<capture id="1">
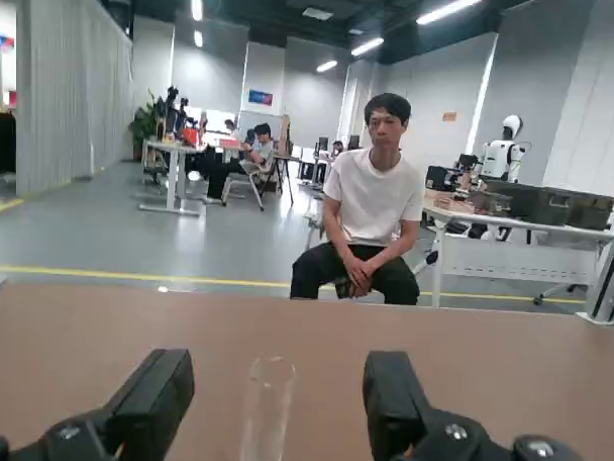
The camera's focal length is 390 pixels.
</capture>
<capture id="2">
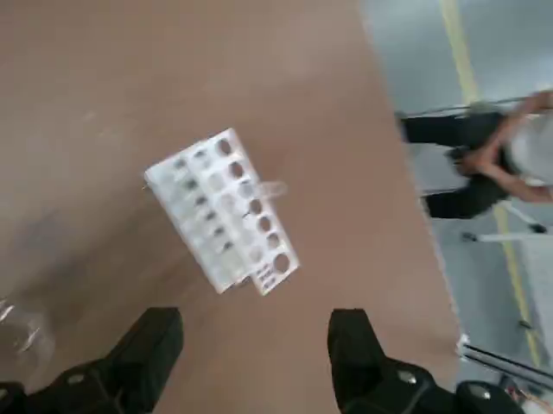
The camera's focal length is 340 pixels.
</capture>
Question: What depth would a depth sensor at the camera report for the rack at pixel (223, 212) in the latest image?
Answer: Roughly 0.42m

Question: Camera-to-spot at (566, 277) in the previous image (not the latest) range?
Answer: Roughly 2.67m

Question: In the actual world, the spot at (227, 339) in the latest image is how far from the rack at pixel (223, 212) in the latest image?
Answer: Roughly 0.24m

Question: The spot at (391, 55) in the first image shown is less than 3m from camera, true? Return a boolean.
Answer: False

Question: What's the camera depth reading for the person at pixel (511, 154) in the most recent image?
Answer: Roughly 1.48m

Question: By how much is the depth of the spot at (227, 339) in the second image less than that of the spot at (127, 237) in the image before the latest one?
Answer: 2.74m

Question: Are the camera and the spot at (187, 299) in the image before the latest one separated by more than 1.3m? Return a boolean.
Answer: False

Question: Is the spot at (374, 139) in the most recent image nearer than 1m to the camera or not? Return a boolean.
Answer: True

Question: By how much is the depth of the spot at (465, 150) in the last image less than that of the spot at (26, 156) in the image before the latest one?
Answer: 2.32m

